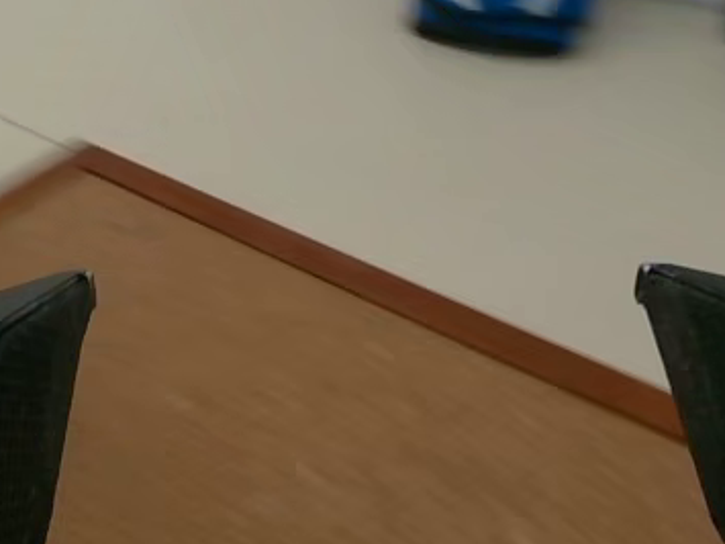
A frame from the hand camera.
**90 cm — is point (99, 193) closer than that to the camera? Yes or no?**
yes

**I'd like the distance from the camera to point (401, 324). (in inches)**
Roughly 12.0 in.

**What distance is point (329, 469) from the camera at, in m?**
0.254 m, roughly.

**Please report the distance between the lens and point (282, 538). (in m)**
It's about 0.234 m away.

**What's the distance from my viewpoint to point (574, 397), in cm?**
The camera is 28.0 cm from point (574, 397).

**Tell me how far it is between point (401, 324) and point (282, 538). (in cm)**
Around 9.9 cm.

